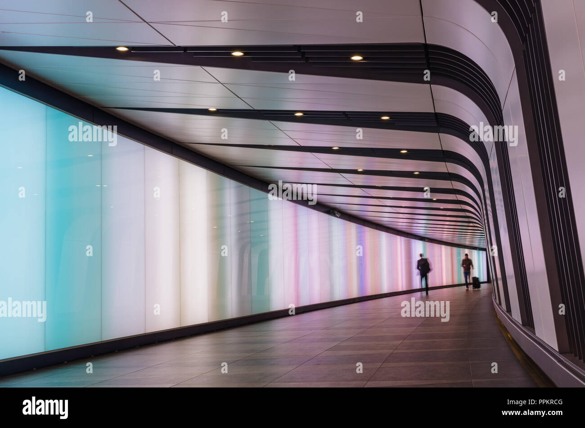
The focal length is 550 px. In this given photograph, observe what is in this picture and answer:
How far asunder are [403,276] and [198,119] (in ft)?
101

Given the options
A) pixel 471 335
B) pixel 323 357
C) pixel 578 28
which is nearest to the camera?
pixel 578 28

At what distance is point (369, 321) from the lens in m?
16.5

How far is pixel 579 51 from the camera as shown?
377 cm

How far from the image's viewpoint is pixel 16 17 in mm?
6973

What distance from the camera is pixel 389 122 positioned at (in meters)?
11.7

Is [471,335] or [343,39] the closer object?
[343,39]

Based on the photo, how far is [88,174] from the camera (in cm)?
1051

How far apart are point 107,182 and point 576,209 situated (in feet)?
29.6

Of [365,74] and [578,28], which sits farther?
[365,74]

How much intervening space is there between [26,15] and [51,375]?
16.8 feet

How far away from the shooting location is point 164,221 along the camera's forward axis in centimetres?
1307

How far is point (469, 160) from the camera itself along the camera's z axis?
47.6ft

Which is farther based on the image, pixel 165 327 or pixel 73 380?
pixel 165 327

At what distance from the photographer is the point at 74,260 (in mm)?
9938

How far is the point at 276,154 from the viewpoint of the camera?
591 inches

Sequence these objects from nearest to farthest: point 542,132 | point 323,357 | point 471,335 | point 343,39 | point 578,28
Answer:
point 578,28
point 542,132
point 343,39
point 323,357
point 471,335

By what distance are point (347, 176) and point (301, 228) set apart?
4840 mm

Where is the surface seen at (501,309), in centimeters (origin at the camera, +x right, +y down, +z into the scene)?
(546, 251, 1432)

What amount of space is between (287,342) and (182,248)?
13.2ft

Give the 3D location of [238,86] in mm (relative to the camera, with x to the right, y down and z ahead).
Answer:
(-953, -2237, 9617)

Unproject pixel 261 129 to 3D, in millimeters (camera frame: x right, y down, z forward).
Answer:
(-716, -1926, 12531)

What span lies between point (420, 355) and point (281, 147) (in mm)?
7278
